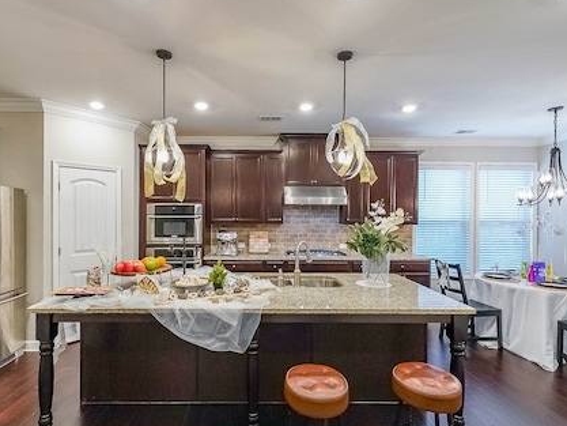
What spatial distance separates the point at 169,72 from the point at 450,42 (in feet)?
7.41

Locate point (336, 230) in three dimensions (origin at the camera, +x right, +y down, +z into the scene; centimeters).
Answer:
(80, 29, 545)

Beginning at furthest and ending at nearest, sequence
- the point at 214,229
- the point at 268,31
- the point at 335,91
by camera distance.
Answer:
the point at 214,229
the point at 335,91
the point at 268,31

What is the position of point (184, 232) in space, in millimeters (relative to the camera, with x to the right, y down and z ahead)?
(-1330, 260, 4498)

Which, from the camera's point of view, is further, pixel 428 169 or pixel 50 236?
pixel 428 169

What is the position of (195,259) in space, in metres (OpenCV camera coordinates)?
(-1.19, 0.62, 4.50)

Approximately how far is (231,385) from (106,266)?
132 centimetres

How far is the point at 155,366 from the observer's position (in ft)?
8.27

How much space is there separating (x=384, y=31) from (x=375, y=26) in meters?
0.10

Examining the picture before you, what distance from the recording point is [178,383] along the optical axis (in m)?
2.54

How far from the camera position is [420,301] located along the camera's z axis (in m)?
2.33

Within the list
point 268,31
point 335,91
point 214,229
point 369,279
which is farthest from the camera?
point 214,229

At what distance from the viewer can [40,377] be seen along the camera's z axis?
2.04 meters

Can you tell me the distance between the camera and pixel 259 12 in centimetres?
222

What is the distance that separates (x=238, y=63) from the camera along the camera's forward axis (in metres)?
2.92

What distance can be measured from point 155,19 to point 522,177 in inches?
233

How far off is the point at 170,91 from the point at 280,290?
232 centimetres

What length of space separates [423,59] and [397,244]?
4.92ft

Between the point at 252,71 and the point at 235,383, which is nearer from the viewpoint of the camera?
the point at 235,383

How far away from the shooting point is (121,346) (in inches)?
97.9

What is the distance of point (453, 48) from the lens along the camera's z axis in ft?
9.08

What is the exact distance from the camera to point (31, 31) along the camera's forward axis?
234cm

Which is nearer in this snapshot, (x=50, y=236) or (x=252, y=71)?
(x=252, y=71)
